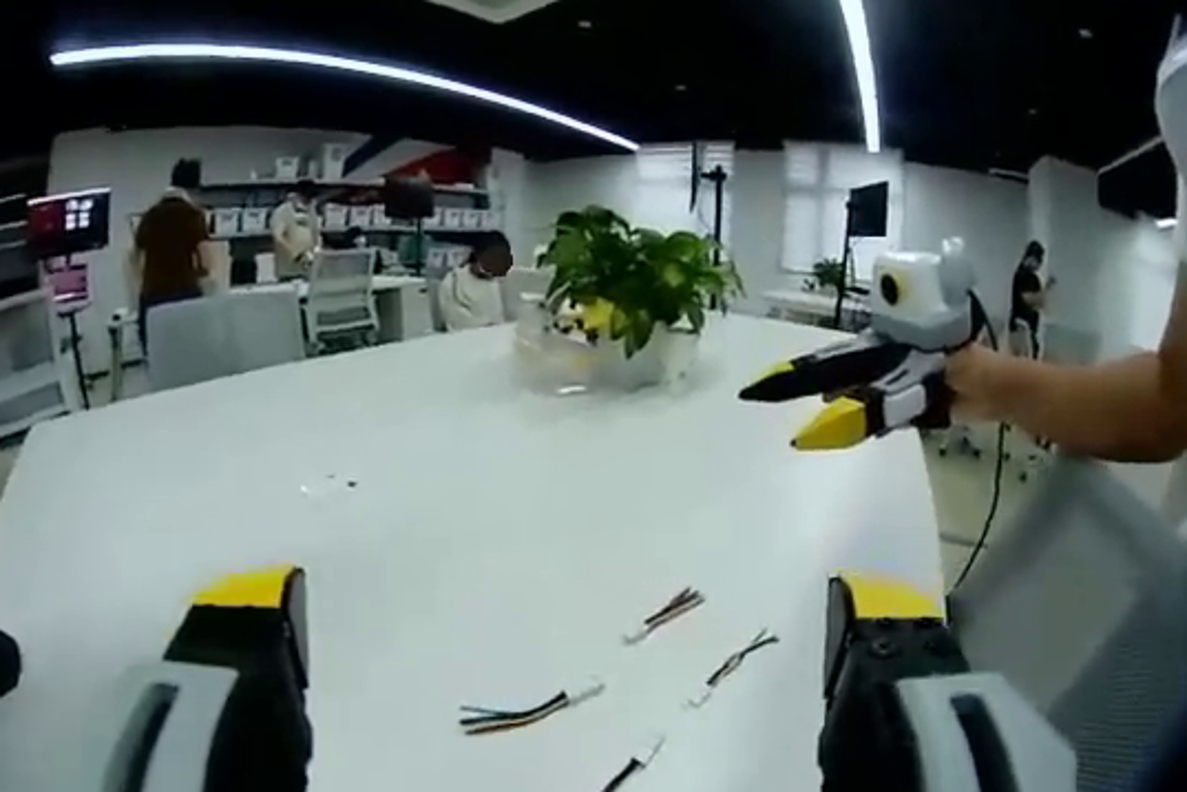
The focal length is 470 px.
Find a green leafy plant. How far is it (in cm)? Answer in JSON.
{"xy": [633, 277], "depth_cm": 78.8}
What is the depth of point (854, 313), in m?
2.79
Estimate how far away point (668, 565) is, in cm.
36.8
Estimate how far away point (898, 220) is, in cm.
412.4
